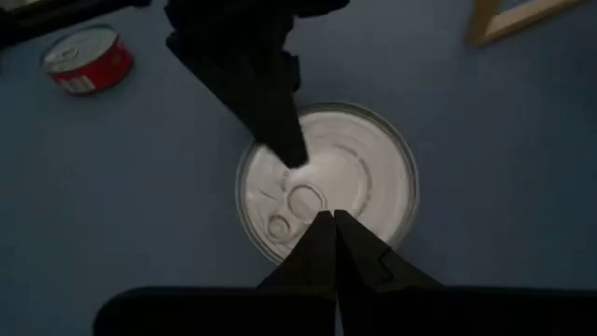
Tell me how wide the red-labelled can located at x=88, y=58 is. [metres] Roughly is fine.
About 0.08 m.
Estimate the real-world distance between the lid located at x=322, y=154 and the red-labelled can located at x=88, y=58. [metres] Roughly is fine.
It comes to 0.30 m.
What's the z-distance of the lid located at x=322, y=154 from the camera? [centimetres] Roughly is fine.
Somewhere near 14 cm.
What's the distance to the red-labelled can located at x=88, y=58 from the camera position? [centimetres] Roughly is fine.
Estimated at 31 cm.
